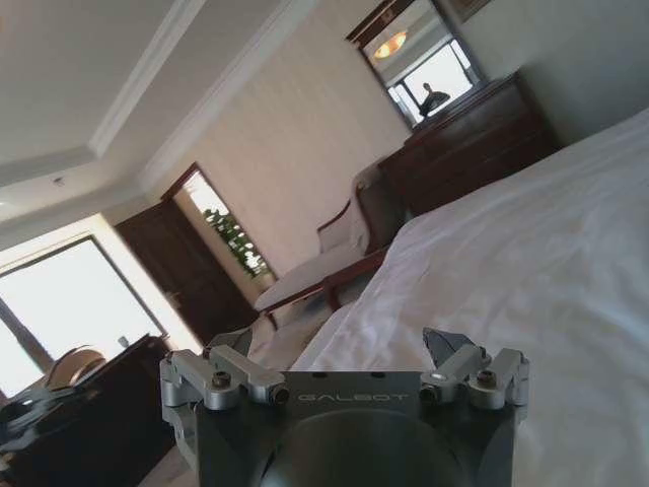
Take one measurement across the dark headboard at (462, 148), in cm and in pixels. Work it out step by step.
Physical size ≈ 110.3 cm
Edge pixels: (393, 185), (537, 109)
Apparent size = sqrt((537 - 393)^2 + (185 - 109)^2) = 163 px
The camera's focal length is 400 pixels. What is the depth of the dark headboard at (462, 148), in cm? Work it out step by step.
Depth = focal length * physical size / apparent size = 400 * 110.3 / 163 = 270.7 cm
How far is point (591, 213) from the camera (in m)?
0.748
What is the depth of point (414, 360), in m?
0.695
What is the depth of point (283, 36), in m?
3.562
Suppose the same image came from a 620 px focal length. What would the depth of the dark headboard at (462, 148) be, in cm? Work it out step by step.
Depth = focal length * physical size / apparent size = 620 * 110.3 / 163 = 419.5 cm
